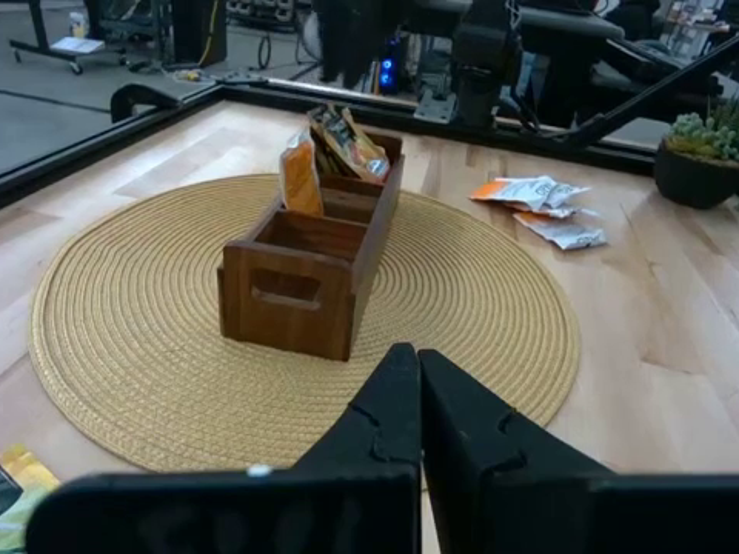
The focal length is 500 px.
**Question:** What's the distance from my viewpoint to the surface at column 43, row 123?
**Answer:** Approximately 2443 mm

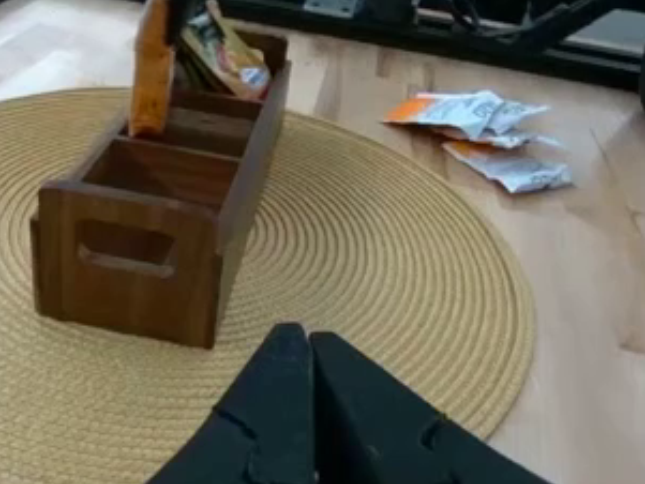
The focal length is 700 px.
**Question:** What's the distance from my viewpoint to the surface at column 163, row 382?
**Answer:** Approximately 271 mm

